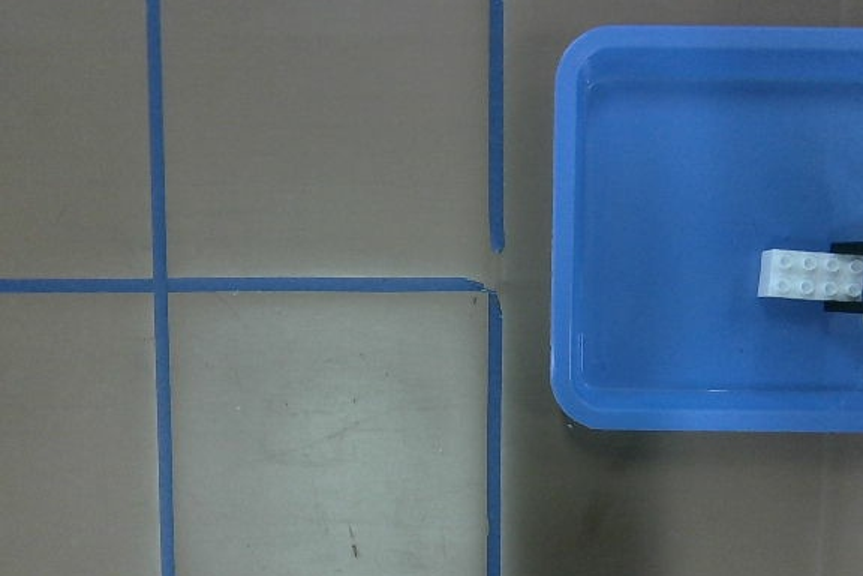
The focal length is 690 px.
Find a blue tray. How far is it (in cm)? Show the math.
Position in the image: (713, 146)
Edge pixels: (754, 429), (758, 28)
Size in pixels = √((758 - 754)² + (429 - 28)²) = 401 px
Actual size ≈ 26.3 cm
Depth = focal length × actual size / size in pixels = 690 × 26.3 / 401 = 45.3 cm
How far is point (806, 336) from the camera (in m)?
0.49
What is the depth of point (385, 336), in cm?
50.1
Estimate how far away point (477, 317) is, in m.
0.50
